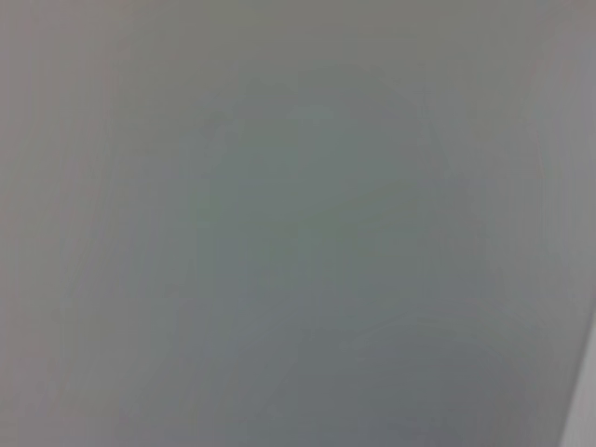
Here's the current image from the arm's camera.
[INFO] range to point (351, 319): 37.3 centimeters.
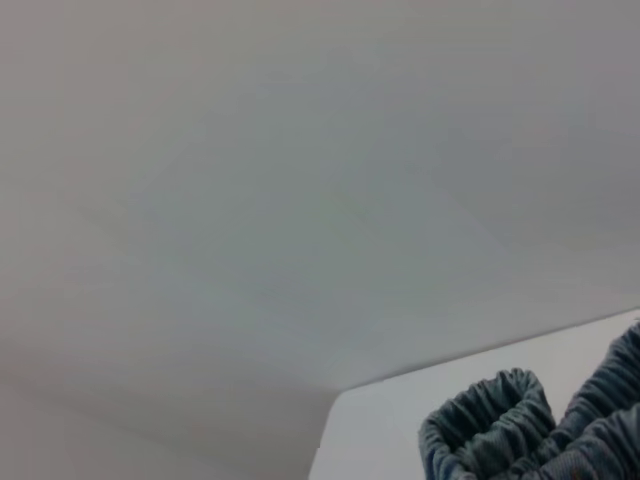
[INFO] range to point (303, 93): 34.6 centimeters.
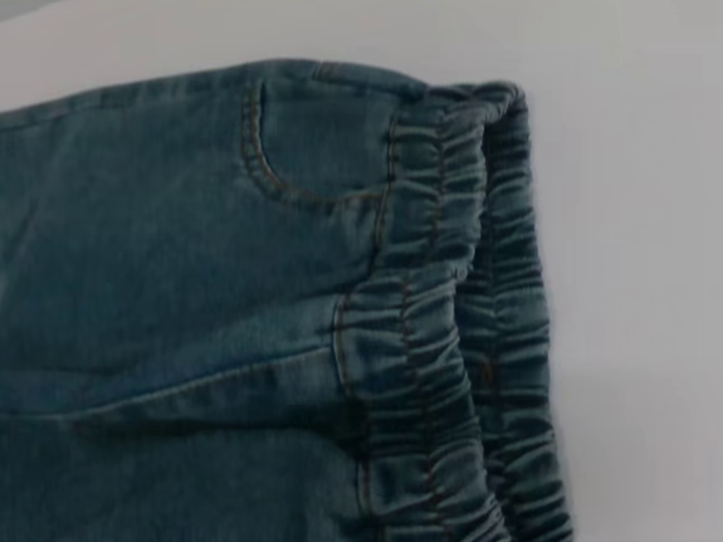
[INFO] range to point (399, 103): 32.3 centimeters.
